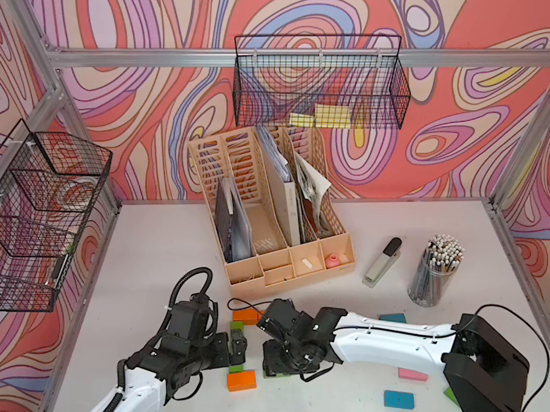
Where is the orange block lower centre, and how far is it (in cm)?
(243, 381), 87.8 cm
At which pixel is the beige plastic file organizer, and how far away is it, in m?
(278, 219), 1.058 m
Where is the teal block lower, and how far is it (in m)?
(404, 401), 0.851 m
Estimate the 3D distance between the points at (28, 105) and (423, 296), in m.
0.996
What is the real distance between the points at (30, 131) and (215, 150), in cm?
39.7
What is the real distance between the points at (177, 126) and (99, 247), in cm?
42.6
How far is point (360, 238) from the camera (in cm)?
115.5
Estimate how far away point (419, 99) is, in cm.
103.1
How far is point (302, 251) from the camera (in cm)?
101.1
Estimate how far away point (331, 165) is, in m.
1.181
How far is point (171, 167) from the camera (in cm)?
117.0
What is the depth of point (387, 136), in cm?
110.8
